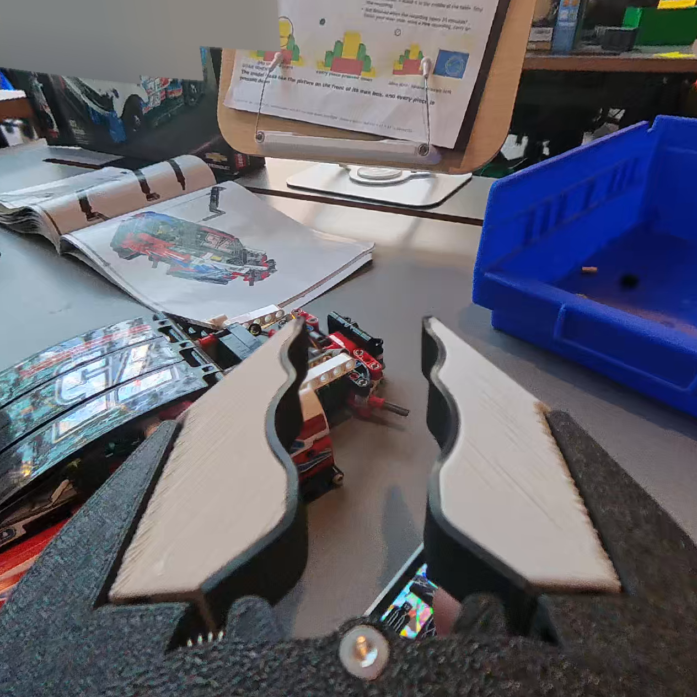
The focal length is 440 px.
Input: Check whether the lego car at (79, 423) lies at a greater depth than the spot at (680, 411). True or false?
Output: false
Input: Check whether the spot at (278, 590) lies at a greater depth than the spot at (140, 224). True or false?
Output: false
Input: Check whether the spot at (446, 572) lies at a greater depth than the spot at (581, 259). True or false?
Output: false
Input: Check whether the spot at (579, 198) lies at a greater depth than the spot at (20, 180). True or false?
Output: false
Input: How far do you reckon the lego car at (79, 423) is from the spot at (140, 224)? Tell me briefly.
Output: It comes to 33.1 cm.
